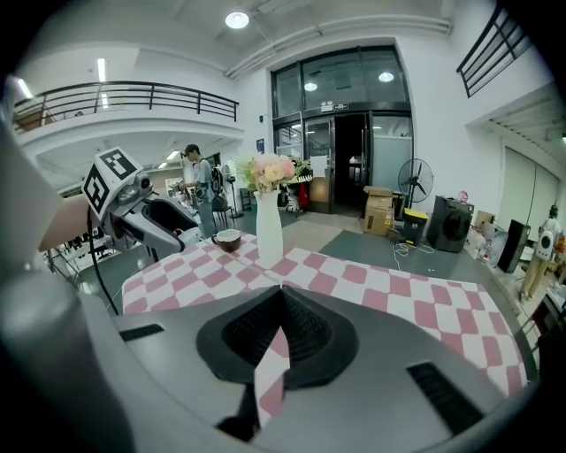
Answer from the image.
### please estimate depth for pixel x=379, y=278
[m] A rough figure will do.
0.3 meters.

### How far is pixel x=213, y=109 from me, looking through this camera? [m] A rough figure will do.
2.9 meters.

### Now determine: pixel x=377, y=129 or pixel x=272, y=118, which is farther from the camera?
Pixel x=272, y=118.

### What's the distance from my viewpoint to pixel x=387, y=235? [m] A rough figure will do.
2.1 meters.

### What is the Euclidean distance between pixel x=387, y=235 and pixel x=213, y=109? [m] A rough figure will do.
5.3 meters.

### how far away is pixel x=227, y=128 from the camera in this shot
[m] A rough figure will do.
3.3 meters.

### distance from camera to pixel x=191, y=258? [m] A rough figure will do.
0.5 meters.

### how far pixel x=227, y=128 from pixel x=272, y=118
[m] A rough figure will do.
1.4 meters.

